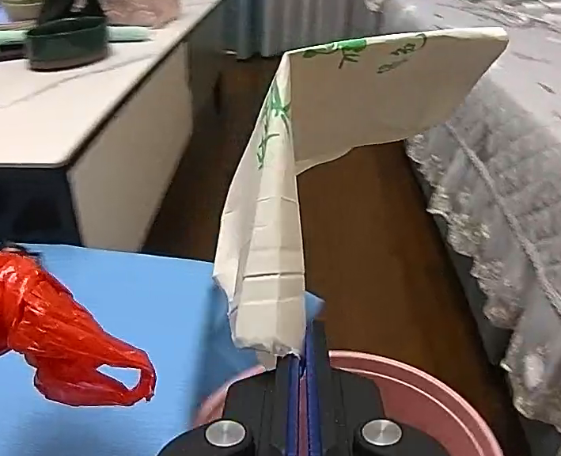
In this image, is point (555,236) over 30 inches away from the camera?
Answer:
No
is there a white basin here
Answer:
No
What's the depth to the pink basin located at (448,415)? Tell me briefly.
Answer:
Estimated at 14.6 inches.
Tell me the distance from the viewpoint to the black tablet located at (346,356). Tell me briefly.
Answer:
This photo doesn't show any black tablet.
